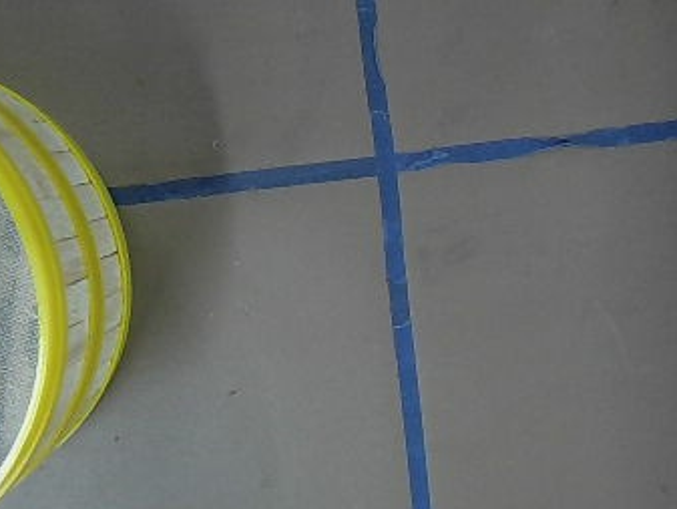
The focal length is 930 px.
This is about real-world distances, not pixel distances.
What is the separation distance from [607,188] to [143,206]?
0.24m

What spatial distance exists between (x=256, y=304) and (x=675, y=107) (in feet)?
0.78

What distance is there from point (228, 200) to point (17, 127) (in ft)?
0.37

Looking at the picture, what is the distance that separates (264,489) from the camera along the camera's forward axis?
50.2 cm

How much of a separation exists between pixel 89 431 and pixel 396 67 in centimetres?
25.1

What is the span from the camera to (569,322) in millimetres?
490

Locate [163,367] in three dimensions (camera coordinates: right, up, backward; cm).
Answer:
(-9.3, -6.0, -49.6)

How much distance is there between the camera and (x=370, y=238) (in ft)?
1.60

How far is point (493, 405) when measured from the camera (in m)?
0.50

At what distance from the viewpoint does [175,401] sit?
497 mm

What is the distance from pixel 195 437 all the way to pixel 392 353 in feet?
0.38

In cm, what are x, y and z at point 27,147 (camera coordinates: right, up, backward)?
(-13.3, 4.5, -40.6)

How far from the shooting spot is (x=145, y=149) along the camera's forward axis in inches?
19.11

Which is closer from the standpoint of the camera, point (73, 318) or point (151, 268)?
point (73, 318)

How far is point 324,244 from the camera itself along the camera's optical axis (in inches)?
19.25

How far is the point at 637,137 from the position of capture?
480mm

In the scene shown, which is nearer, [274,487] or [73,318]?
[73,318]

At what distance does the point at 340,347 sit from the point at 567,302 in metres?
0.12

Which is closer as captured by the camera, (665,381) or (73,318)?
(73,318)

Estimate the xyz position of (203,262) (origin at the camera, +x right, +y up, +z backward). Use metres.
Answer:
(-0.070, -0.004, -0.490)

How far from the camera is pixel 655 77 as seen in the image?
0.48 m
